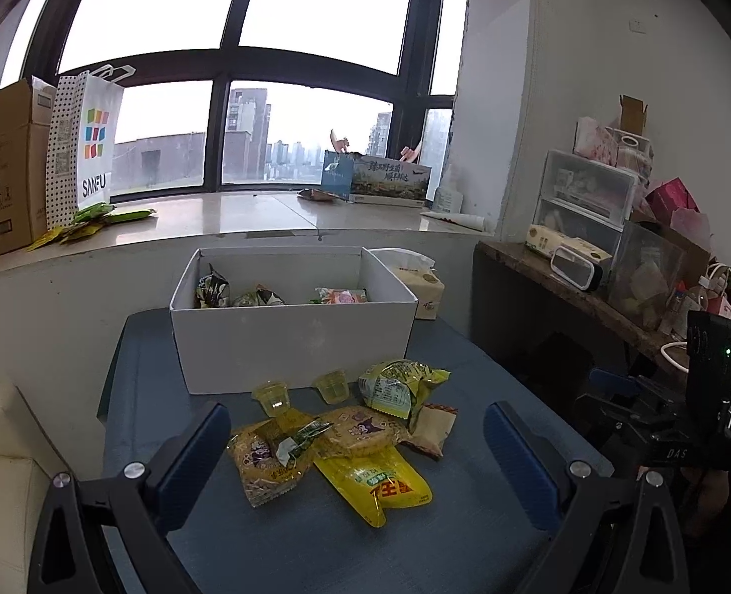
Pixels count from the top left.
**I want to know how far pixel column 111, row 326 is from the camera. Reply in plain English.**
It's roughly 16.9 in from the lens.

**Estimate depth: pixel column 199, row 365. Reply in plain English.**
That's 12.0 in.

**i need the depth for pixel column 407, row 209
Reply in plain English.**
38.5 in from the camera.

**camera to pixel column 347, row 146 distance pls
Reply in plain English.**
Depth: 39.4 in.

**Does the gap between the lens and pixel column 448, row 179 exceed 20 in? True or false?**
True

**Find the real distance, not the image one, between pixel column 407, row 209 and pixel column 111, row 326. Reply in plain English.**
Around 35.0 in.

**Determine the distance from pixel column 160, row 130 to pixel column 448, row 179. Reply in plain English.**
Close to 38.5 in.

**Is pixel column 323, row 361 set back farther from the camera than pixel column 160, row 130? True or false?**
False

